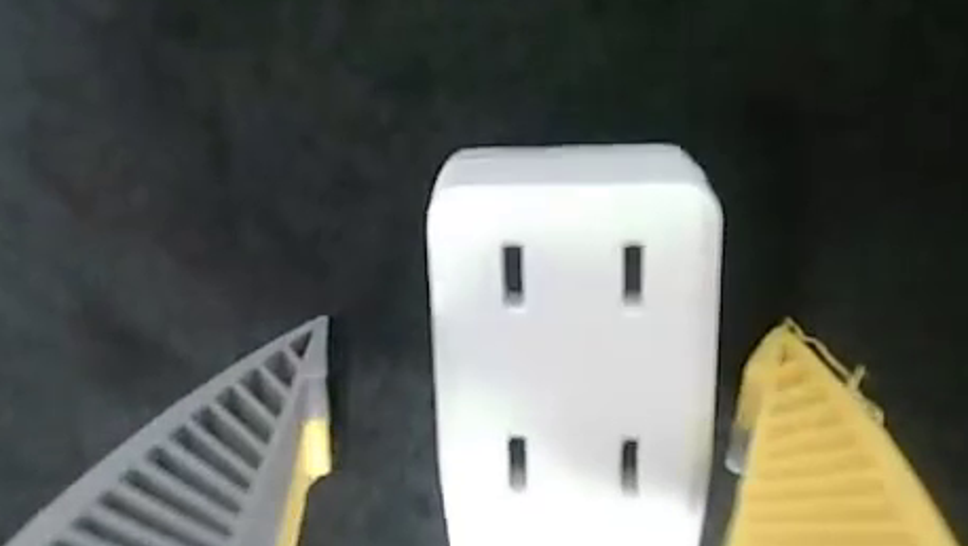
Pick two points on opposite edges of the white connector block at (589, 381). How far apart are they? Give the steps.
True span: about 3.1 cm
Edge pixels: (436, 381), (715, 381)
Apparent span = 715 - 436 = 279 px
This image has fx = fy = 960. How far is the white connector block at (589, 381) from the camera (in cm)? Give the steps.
Distance from the camera = focal length * true span / apparent span = 960 * 3.1 / 279 = 10.7 cm
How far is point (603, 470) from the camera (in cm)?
11.3
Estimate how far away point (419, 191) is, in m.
0.121
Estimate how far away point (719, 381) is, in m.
0.120
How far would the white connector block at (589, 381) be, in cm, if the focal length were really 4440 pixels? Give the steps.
Distance from the camera = focal length * true span / apparent span = 4440 * 3.1 / 279 = 49.3 cm
